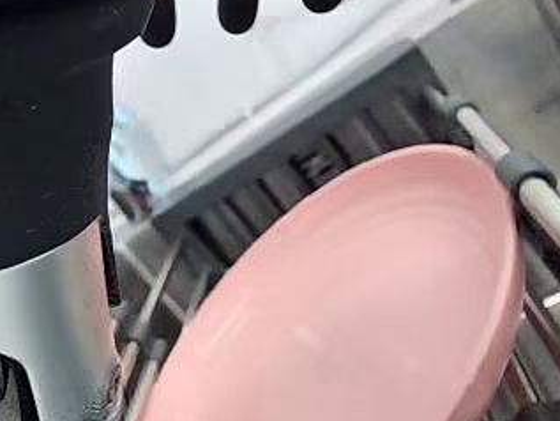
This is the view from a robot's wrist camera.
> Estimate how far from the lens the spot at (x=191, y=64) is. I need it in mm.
521 millimeters.
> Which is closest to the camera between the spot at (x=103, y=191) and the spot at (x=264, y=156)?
The spot at (x=103, y=191).
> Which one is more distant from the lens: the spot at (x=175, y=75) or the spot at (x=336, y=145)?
The spot at (x=175, y=75).
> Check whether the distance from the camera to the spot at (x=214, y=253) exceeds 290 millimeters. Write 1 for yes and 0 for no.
1
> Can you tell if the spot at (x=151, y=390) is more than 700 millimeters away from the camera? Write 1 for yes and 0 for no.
0
